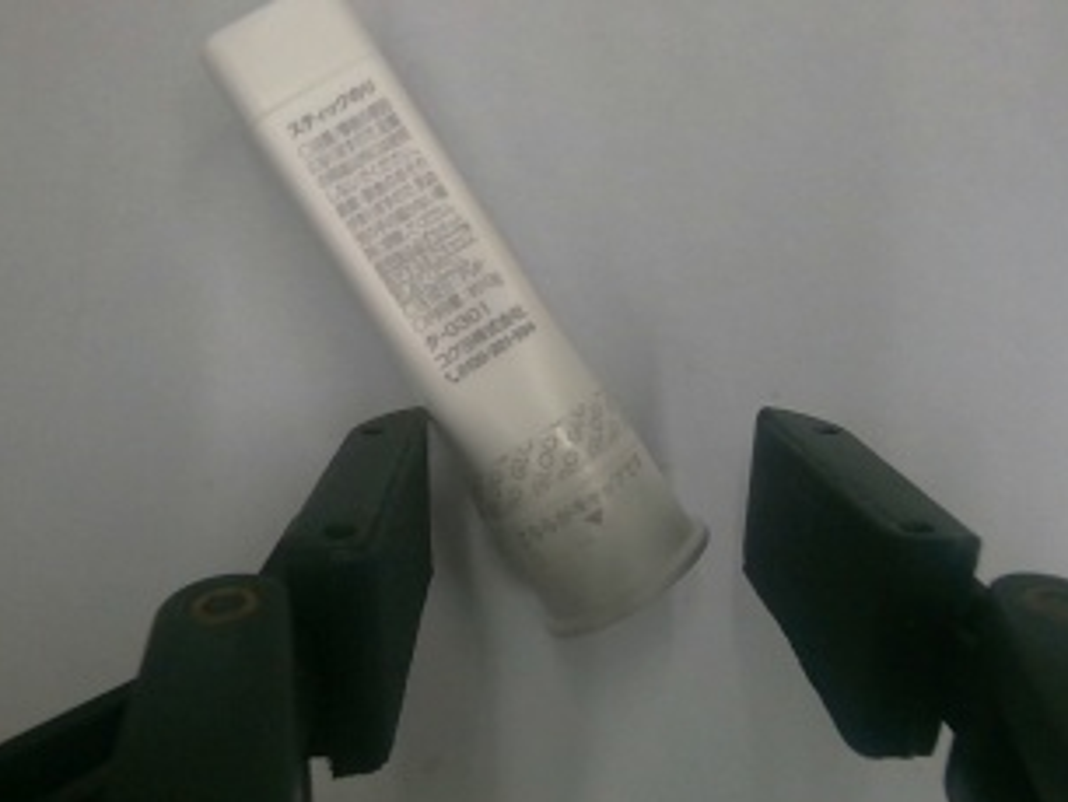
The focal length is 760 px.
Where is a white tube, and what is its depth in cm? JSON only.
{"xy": [449, 316], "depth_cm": 9.6}
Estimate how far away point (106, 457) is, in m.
0.112
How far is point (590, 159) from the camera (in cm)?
12.0
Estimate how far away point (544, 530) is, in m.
0.098
